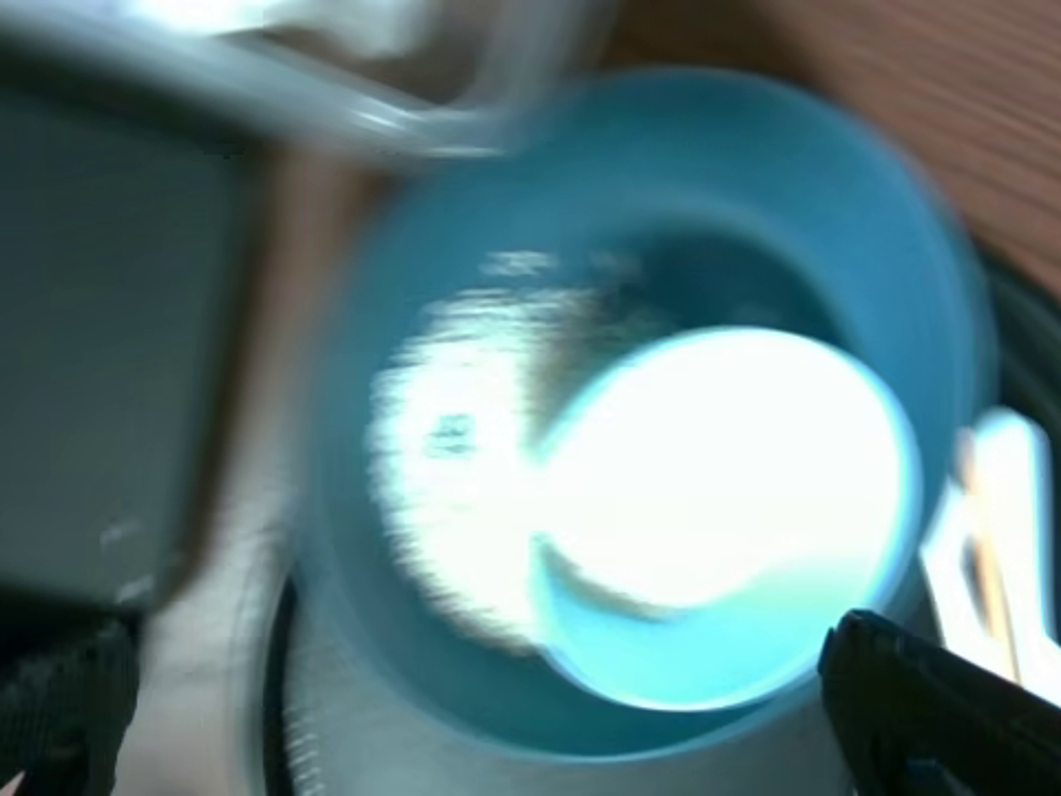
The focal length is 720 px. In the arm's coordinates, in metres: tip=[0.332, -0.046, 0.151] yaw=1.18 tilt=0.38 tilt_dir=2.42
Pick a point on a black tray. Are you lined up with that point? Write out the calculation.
Black tray: at (334, 739)
Where the gripper would land: (422, 466)
Error right in the picture ~ -0.030 m
Error up in the picture ~ -0.104 m
Picture right, in the arm's axes = (cos(yaw), sin(yaw)) = (cos(1.18), sin(1.18)) = (0.381, 0.925)
Picture up, in the arm's axes = (-sin(yaw), cos(yaw)) = (-0.925, 0.381)
Move = error right * picture right + error up * picture up = -0.030 * (0.381, 0.925) + (-0.104) * (-0.925, 0.381) = (0.085, -0.067) m
New position = tip + move = (0.332, -0.046) + (0.085, -0.067) = (0.417, -0.113) m
Length of the move = sqrt(0.085**2 + (-0.067)**2) = 0.108 m
Lined up (within 0.02 m)? 0.108 >= 0.02, so no
